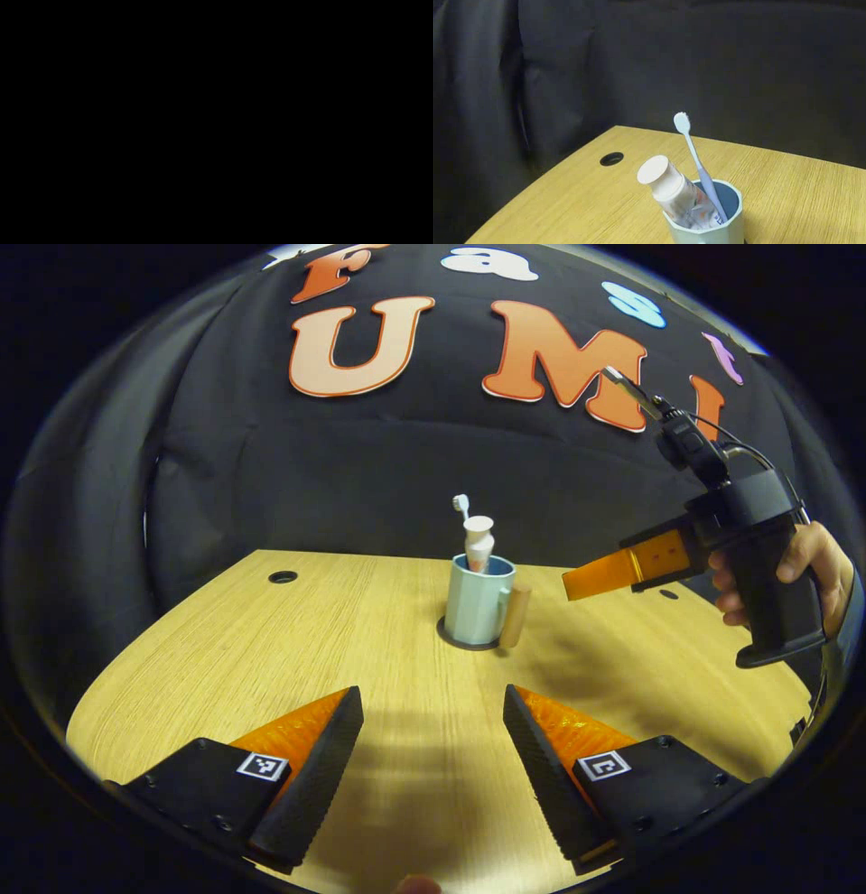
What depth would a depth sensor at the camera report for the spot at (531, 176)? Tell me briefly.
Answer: Relative to the camera, the spot at (531, 176) sits at a depth of 69.2 cm.
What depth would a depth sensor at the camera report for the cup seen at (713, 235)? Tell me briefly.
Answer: Relative to the camera, the cup seen at (713, 235) sits at a depth of 19.1 cm.
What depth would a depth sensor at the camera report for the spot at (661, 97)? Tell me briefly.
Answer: Relative to the camera, the spot at (661, 97) sits at a depth of 56.2 cm.
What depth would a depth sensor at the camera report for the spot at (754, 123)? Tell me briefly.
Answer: Relative to the camera, the spot at (754, 123) sits at a depth of 44.0 cm.
